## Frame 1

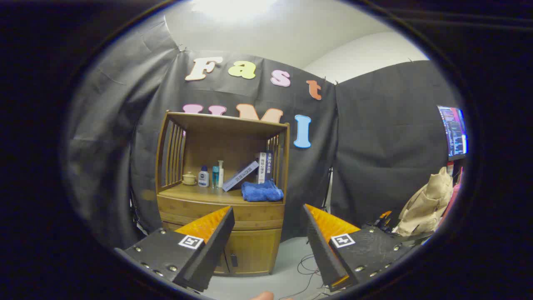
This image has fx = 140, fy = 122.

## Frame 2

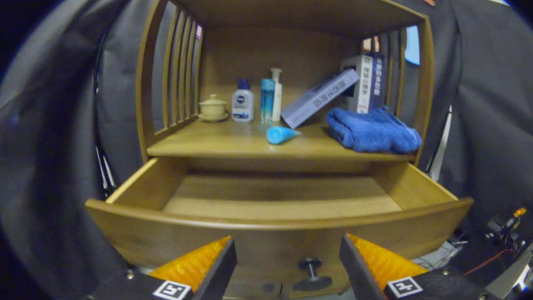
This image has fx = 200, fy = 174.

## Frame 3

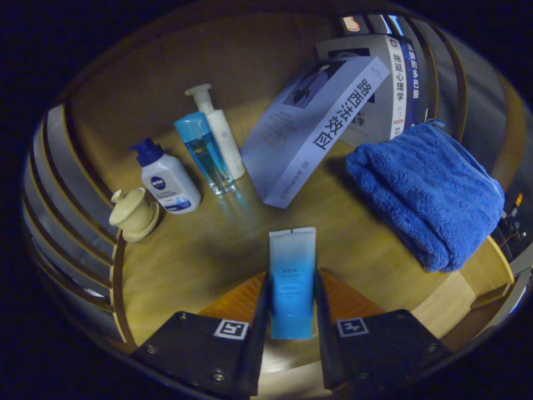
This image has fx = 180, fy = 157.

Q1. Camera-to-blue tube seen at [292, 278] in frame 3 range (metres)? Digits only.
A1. 0.124

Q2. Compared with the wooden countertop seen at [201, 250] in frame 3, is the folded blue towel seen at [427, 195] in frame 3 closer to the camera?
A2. Yes.

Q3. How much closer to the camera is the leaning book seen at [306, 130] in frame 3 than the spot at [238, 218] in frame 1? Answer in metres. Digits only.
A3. 0.307

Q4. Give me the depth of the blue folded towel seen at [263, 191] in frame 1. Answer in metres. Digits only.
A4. 0.536

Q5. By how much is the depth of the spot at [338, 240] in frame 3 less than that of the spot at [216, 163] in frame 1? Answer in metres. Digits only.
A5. 0.628

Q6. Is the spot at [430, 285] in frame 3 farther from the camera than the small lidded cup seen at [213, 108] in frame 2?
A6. No.

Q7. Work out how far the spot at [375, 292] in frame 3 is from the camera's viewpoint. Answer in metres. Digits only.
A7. 0.116

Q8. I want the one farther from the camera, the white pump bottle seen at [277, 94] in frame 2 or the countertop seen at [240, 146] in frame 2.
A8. white pump bottle

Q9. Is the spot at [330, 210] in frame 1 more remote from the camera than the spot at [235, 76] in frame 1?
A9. Yes.

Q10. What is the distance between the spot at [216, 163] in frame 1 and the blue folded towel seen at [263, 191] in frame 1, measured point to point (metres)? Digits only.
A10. 0.415

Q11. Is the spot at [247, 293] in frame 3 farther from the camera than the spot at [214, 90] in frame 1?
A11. No.

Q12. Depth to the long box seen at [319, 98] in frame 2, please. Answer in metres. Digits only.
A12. 0.484

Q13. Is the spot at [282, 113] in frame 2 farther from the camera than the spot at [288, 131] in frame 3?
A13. Yes.

